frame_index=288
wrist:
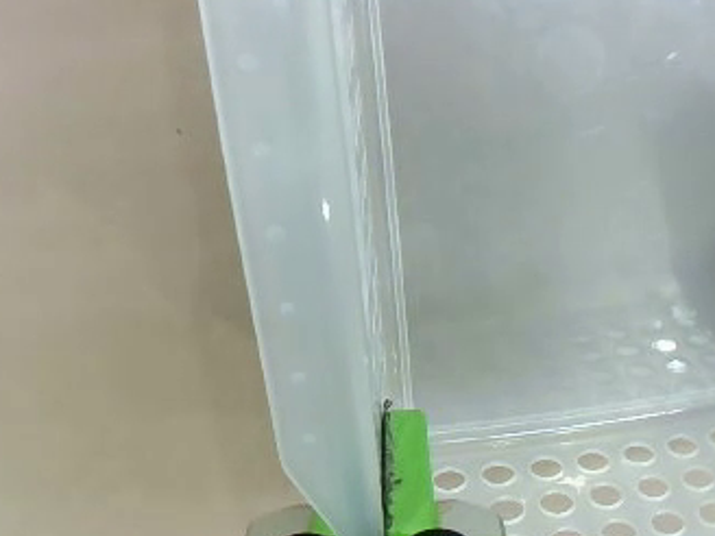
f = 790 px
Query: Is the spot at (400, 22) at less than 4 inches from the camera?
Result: no
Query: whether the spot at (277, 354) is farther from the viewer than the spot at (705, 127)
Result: no
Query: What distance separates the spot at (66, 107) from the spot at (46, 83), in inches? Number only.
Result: 0.3
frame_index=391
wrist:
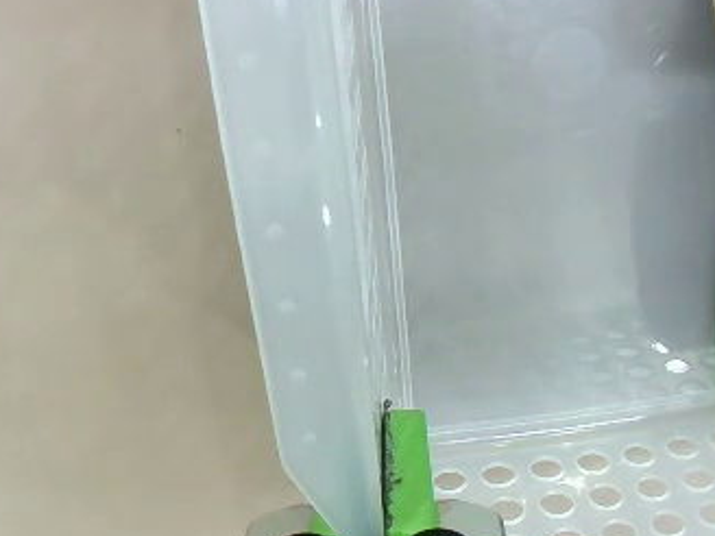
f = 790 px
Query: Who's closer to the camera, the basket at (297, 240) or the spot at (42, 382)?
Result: basket at (297, 240)
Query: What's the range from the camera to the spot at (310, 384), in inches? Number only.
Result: 3.7
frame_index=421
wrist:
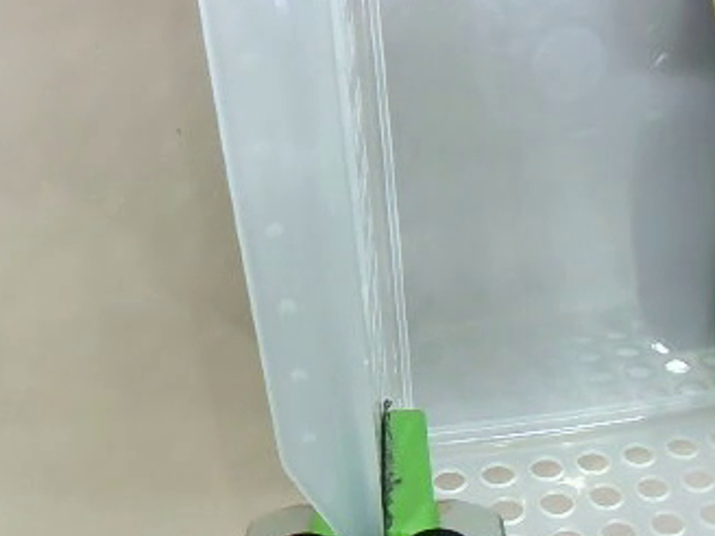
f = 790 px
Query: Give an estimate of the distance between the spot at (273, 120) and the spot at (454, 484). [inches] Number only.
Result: 5.3
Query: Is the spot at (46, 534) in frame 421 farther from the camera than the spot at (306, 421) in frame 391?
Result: yes
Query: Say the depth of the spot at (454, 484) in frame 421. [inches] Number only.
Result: 7.6
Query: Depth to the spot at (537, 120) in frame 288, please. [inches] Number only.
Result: 6.5
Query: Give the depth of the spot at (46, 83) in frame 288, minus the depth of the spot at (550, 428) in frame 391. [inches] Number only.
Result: -1.7
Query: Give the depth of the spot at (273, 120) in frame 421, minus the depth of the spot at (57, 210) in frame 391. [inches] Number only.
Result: -3.3
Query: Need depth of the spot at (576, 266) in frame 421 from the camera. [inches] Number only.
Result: 7.7
